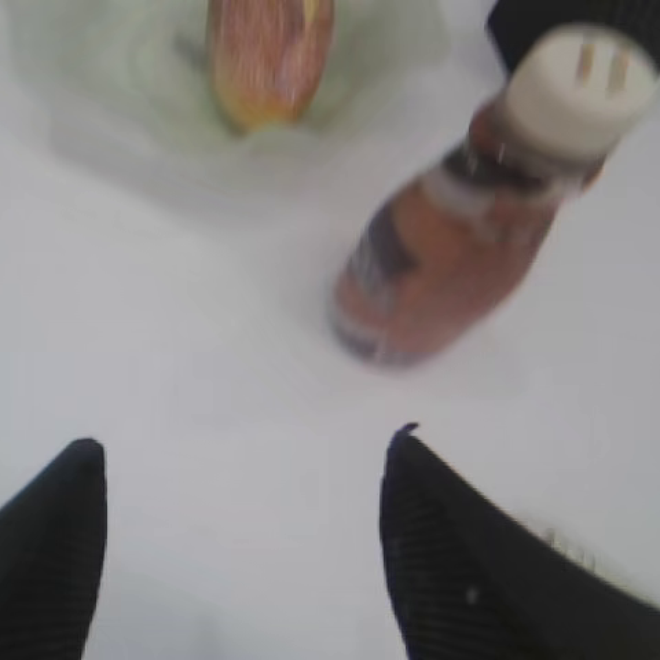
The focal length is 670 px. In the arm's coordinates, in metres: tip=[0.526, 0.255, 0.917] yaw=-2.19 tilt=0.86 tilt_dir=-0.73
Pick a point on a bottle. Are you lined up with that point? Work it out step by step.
Bottle: at (458, 237)
Spot straight below the gripper: (184, 578)
Offset right in the image ~ 0.072 m
Offset up in the image ~ 0.088 m
Image right, in the arm's axes = (cos(yaw), sin(yaw)) = (cos(-2.19), sin(-2.19)) = (-0.580, -0.814)
Image up, in the arm's axes = (-sin(yaw), cos(yaw)) = (0.814, -0.580)
Move = offset right * image right + offset up * image up = 0.072 * (-0.580, -0.814) + 0.088 * (0.814, -0.580) = (0.030, -0.110) m
Target = tip + move = (0.526, 0.255) + (0.030, -0.110) = (0.556, 0.145) m
Length of the move = sqrt(0.030**2 + (-0.110)**2) = 0.114 m
Lined up (within 0.02 m)? 0.114 >= 0.02, so no
